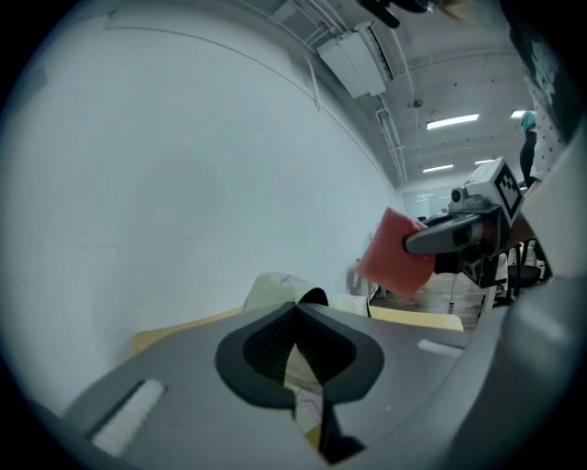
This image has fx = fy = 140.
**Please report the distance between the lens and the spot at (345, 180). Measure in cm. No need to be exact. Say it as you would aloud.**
One hundred twelve centimetres.

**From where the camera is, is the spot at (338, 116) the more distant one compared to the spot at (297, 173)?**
Yes.

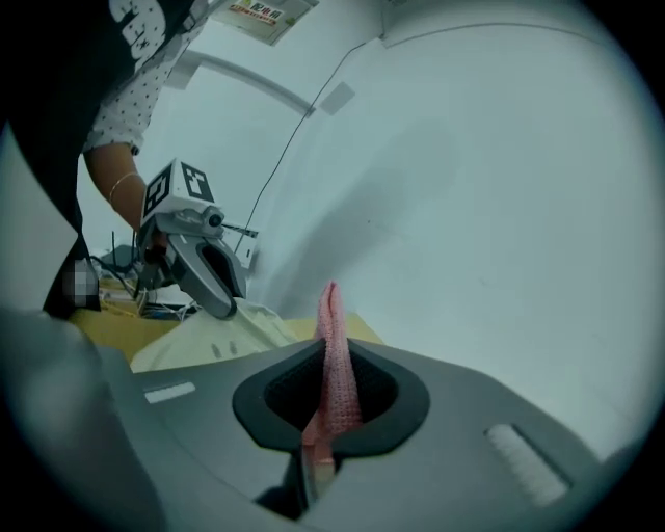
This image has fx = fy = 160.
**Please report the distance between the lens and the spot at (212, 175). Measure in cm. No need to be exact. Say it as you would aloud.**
Sixty-two centimetres.

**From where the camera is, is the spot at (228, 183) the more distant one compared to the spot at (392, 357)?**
Yes.

